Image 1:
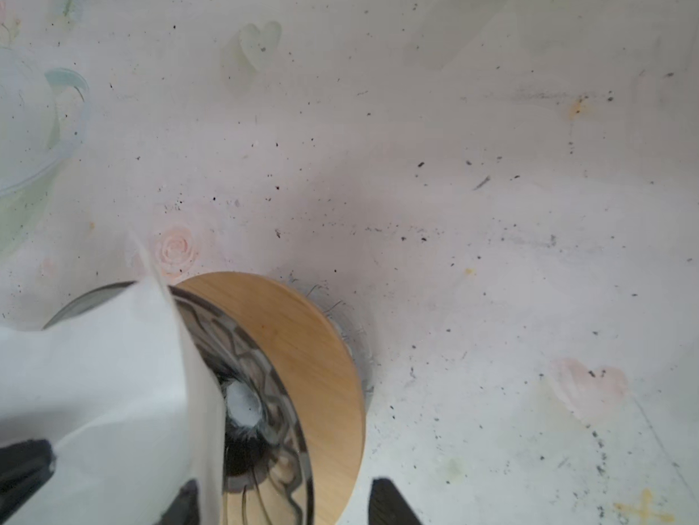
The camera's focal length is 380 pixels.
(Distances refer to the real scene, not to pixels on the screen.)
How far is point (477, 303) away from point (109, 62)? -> roughly 13.4 in
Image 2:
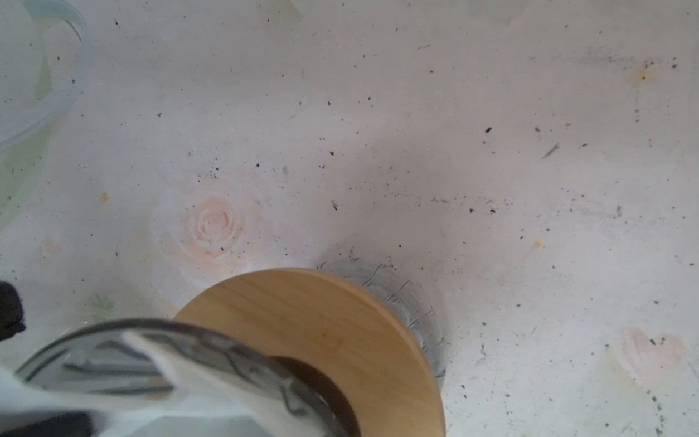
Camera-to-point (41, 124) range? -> roughly 12.6 in
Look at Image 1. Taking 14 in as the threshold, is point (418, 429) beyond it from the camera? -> no
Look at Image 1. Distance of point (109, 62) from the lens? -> roughly 12.0 in
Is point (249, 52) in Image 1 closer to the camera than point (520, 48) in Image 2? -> no
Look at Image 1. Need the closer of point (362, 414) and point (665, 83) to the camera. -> point (362, 414)
